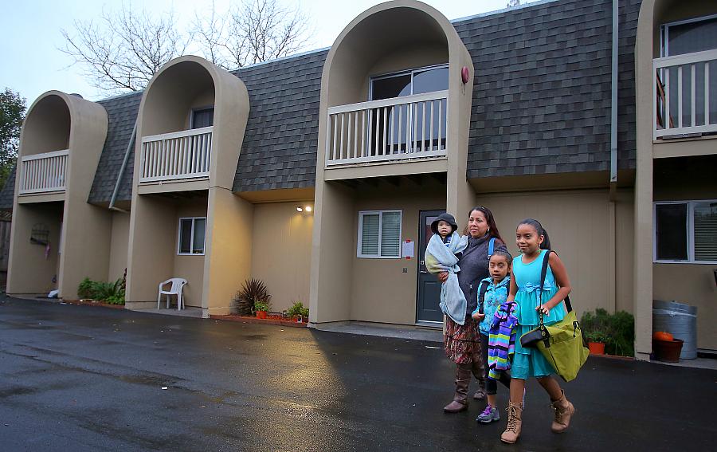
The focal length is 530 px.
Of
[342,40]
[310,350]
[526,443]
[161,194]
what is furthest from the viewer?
[161,194]

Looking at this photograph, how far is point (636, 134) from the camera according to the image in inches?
303

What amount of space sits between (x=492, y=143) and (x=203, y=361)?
5.81 meters

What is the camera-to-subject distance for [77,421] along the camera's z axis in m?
4.07

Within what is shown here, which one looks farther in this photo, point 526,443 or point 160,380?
point 160,380

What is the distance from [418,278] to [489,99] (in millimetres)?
3580

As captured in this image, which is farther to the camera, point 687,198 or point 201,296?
point 201,296

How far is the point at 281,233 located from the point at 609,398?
8.33 metres

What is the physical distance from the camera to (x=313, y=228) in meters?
10.2

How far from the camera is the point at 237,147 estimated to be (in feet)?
39.8

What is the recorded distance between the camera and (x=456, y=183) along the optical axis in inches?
345

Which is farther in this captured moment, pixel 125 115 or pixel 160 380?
pixel 125 115

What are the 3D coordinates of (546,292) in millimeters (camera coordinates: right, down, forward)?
(1333, 476, 3771)

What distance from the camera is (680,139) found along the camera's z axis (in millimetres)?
7199

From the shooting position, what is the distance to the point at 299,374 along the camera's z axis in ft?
19.5

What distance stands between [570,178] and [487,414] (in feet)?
18.3

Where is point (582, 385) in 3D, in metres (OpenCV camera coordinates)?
(2.41, 1.71, 5.71)

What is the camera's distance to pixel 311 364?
21.4 ft

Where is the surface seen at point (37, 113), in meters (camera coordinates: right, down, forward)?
(-9.28, -3.24, 15.33)

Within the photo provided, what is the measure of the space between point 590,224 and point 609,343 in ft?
7.05

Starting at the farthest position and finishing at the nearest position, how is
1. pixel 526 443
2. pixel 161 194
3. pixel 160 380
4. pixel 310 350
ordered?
pixel 161 194 → pixel 310 350 → pixel 160 380 → pixel 526 443

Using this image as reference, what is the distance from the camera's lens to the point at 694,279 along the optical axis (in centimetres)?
803

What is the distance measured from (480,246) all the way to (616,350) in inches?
178
